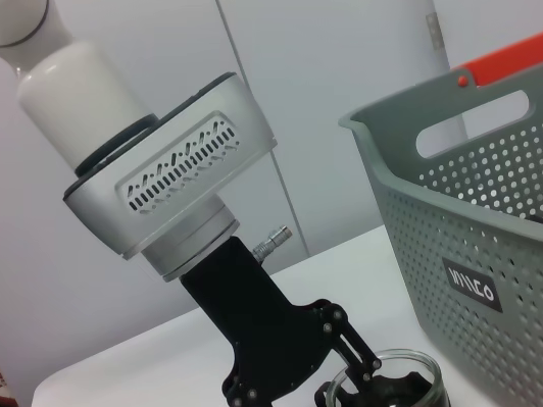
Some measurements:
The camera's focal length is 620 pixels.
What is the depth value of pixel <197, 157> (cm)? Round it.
The camera is 33 centimeters from pixel <197, 157>.
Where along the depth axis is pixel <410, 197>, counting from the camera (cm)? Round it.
The depth is 38 centimeters.
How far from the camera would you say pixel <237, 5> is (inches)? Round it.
Around 28 inches.
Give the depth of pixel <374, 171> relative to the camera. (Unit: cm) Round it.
43 centimeters from the camera.
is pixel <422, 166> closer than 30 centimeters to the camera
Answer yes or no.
no
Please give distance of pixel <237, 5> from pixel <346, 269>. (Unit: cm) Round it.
Looks like 33 centimeters.
